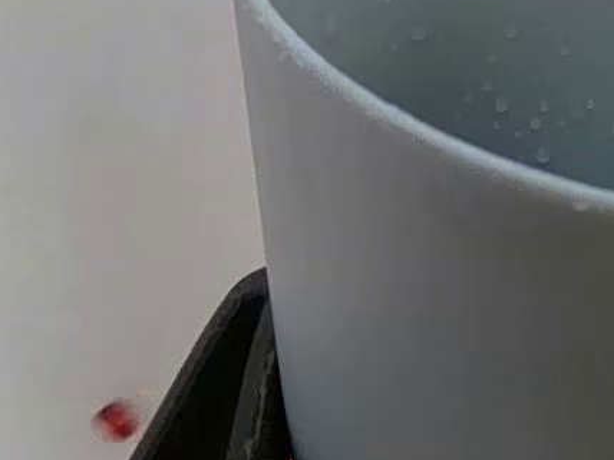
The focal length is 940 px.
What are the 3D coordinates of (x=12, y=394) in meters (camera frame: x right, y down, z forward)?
(-0.054, 0.031, 0.183)

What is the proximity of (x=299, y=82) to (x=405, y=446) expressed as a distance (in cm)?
3.4

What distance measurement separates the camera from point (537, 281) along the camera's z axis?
6.3cm

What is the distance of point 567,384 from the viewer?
0.223 feet

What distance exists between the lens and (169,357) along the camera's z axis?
0.597 ft

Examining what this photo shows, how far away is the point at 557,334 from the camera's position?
6.5cm

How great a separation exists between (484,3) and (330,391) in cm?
5.9

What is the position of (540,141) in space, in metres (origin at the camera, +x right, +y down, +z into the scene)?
(0.033, -0.013, 0.131)

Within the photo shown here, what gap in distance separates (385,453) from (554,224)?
3.5 centimetres

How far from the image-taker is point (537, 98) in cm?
12.9

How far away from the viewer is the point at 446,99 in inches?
4.95

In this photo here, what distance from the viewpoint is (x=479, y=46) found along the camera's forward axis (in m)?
0.125

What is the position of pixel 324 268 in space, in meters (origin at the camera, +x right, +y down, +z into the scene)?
(0.002, 0.003, 0.078)

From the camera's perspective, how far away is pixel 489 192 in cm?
6.1

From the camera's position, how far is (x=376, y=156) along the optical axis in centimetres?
6.6

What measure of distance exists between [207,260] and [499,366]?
111mm

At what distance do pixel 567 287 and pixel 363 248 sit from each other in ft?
0.056
